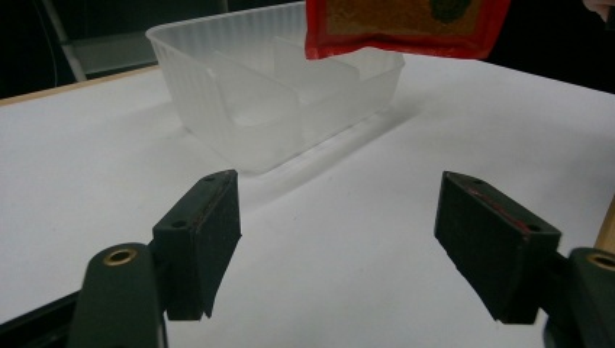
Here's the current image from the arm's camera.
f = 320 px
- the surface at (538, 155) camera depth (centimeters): 31
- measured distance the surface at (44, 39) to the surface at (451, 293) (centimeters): 187
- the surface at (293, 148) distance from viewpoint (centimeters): 28
